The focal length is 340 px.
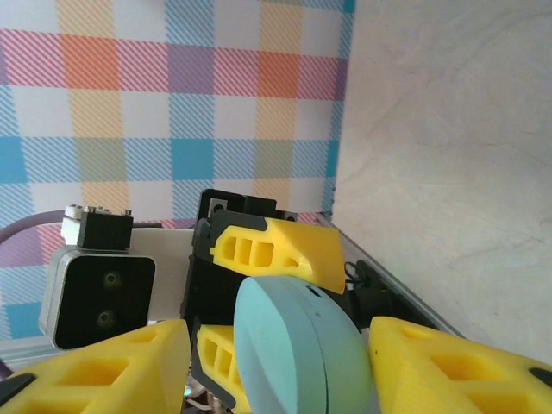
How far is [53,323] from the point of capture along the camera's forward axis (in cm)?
14.1

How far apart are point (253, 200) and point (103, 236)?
0.260 ft

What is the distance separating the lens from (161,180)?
70.0cm

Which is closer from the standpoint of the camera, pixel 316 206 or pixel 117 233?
pixel 117 233

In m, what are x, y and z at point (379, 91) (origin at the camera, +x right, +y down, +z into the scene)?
(0.178, -0.193, 0.561)

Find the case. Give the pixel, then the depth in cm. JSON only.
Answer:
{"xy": [302, 354], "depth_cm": 8.4}

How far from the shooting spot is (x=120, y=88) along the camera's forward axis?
0.624 m

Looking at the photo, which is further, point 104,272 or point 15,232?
point 15,232

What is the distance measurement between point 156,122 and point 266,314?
0.638 meters

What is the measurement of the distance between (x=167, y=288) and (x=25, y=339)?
2.520 feet

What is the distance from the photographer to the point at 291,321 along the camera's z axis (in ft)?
0.293

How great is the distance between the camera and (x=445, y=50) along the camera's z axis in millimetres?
422

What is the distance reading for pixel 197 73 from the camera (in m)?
0.652

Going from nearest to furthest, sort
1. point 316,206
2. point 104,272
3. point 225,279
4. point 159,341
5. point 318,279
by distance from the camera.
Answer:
point 159,341, point 318,279, point 104,272, point 225,279, point 316,206

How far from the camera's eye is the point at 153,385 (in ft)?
0.221

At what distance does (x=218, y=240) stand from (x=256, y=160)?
59.6 cm

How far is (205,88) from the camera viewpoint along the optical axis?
0.664 metres

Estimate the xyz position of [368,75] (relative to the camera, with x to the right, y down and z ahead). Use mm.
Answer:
(168, -231, 587)
